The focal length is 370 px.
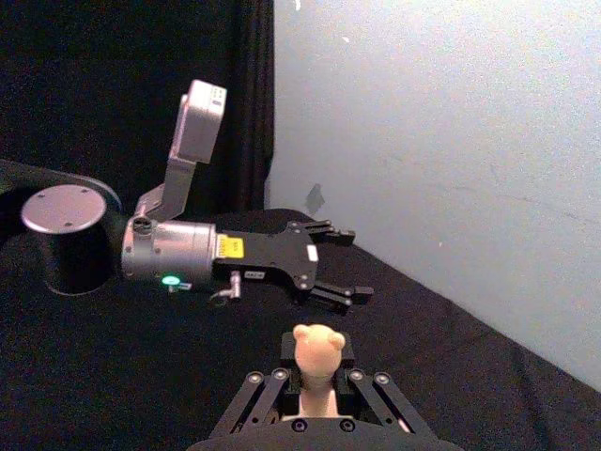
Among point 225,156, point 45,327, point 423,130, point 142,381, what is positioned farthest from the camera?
point 225,156

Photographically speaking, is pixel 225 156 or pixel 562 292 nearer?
pixel 562 292

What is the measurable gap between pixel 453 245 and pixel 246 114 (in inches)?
23.05

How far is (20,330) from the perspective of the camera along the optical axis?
40.4 cm

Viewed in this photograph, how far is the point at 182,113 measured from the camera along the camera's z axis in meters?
0.229

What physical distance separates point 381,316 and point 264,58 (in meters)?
0.672

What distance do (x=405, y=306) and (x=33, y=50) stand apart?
2.756 ft

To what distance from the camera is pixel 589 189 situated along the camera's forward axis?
395 millimetres

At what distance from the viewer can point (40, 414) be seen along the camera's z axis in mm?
313

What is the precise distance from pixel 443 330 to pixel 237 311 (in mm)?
272

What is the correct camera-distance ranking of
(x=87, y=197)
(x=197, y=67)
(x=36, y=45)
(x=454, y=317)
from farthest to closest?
(x=197, y=67)
(x=36, y=45)
(x=454, y=317)
(x=87, y=197)

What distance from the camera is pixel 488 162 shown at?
485 millimetres

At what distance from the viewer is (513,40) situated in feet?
1.436

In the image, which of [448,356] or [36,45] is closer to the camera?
[448,356]

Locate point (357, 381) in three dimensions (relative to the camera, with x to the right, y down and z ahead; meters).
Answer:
(0.022, 0.058, 0.137)

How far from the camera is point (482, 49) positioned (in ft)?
1.543

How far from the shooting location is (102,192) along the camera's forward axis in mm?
323

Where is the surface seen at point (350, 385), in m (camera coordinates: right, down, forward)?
(0.020, 0.060, 0.137)

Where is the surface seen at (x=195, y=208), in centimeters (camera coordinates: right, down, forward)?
(-26.4, -4.5, 95.4)

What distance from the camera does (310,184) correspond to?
0.836m

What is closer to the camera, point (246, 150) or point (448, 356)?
point (448, 356)

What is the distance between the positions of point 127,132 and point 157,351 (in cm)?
61.2

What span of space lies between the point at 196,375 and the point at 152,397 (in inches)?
1.82
